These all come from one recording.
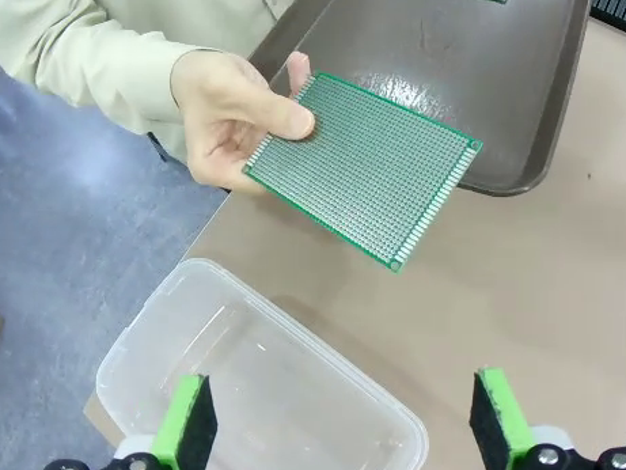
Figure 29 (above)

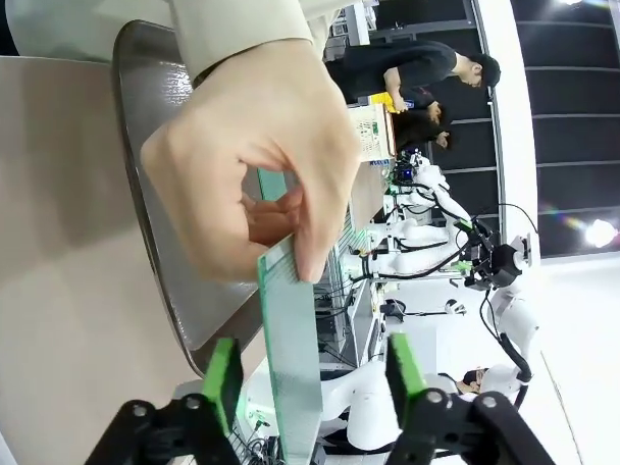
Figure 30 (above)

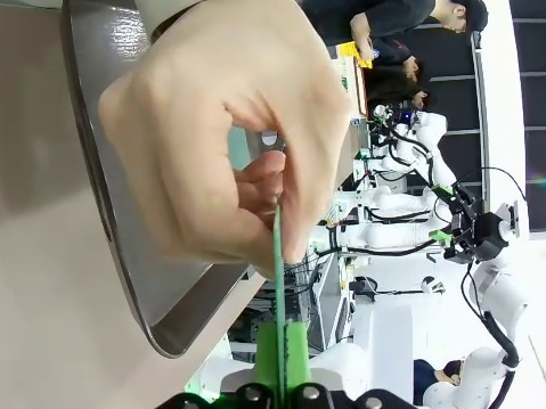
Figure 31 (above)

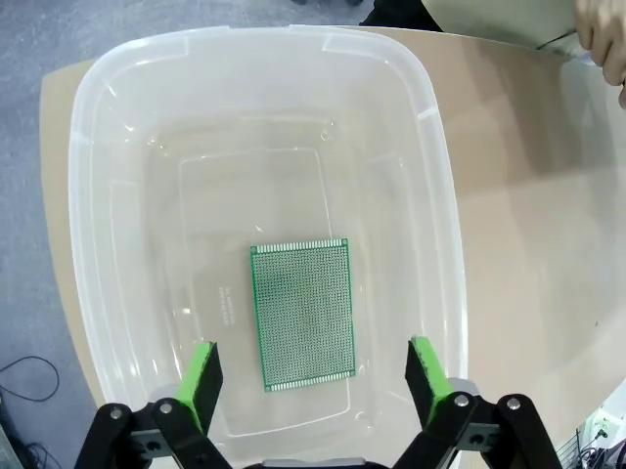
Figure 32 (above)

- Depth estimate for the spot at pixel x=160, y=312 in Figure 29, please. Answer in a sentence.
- The spot at pixel x=160, y=312 in Figure 29 sits about 53.8 centimetres away.
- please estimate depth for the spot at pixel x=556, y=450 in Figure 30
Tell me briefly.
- Looks like 222.0 centimetres.
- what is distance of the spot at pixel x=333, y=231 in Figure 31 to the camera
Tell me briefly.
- 199.4 centimetres from the camera.
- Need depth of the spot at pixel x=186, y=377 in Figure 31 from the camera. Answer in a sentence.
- That's 65.4 centimetres.
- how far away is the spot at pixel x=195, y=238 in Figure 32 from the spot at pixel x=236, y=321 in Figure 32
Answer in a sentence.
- It's about 7.1 centimetres.
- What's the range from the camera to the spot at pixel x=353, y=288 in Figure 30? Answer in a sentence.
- The camera is 210.0 centimetres from the spot at pixel x=353, y=288 in Figure 30.
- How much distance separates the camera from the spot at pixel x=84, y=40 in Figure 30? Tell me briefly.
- Approximately 35.0 centimetres.
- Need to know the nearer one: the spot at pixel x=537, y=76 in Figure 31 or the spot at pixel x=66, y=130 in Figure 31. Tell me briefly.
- Closer: the spot at pixel x=66, y=130 in Figure 31
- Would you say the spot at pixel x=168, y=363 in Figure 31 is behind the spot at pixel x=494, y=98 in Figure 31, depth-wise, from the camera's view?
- no
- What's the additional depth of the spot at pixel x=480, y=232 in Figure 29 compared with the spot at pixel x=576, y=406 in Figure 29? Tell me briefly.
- 10.2 centimetres behind.
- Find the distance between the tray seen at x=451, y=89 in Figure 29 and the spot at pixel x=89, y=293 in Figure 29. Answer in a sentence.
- I'd say 162.5 centimetres.
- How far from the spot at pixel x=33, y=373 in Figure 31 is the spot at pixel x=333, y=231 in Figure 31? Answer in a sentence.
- My estimate is 172.4 centimetres.
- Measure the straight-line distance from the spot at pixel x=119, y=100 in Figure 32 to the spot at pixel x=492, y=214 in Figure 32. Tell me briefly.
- Estimated: 34.4 centimetres.
